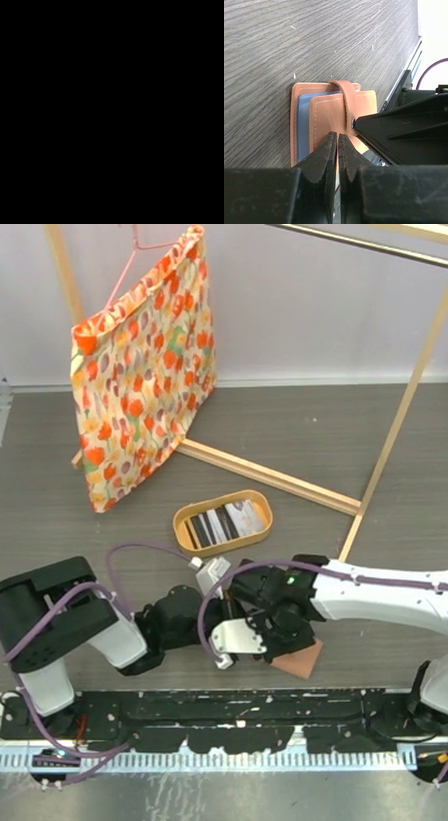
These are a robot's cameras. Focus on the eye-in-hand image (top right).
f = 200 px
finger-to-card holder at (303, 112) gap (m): 0.032
